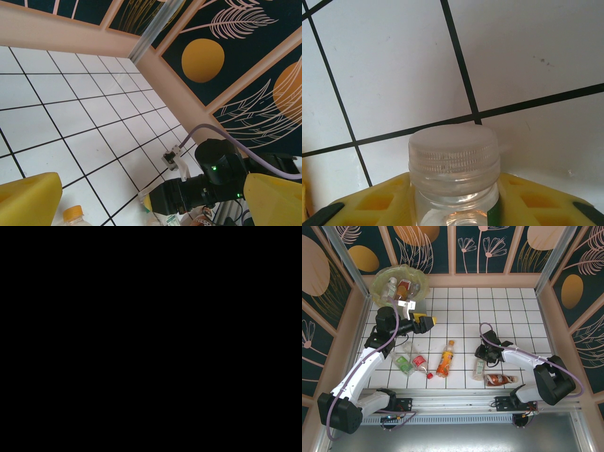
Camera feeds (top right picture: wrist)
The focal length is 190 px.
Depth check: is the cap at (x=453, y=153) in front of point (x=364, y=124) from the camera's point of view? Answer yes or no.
yes
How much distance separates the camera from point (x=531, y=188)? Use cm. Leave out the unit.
7.2
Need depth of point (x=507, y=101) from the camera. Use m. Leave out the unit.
0.098
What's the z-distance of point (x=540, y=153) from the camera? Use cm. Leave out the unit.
9.8
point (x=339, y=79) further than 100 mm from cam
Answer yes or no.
yes
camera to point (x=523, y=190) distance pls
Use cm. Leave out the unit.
7.0
